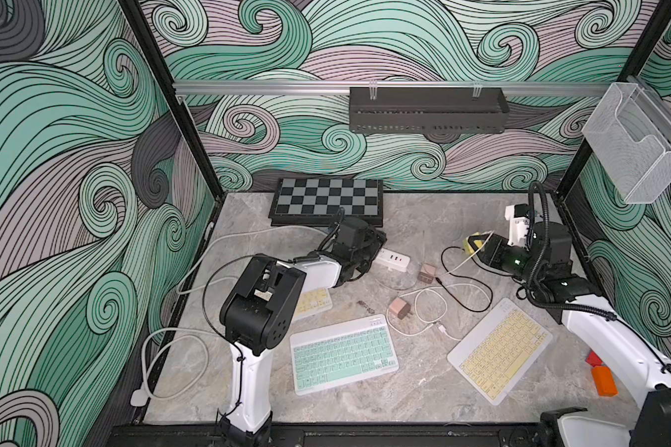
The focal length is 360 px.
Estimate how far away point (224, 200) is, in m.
1.226
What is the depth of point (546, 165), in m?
1.211
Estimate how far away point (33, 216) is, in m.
0.597
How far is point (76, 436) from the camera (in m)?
0.684
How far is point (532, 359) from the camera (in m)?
0.873
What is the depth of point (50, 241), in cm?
62.7
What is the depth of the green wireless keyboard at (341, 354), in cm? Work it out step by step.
Physical span: about 14.9 cm
Opposite edges: (334, 323), (348, 384)
Span in pixels = sqrt((348 - 334)^2 + (384 - 323)^2) = 63 px
Distance from the camera = focal length * physical span / span in pixels = 360 * 14.9 / 63 = 85.1 cm
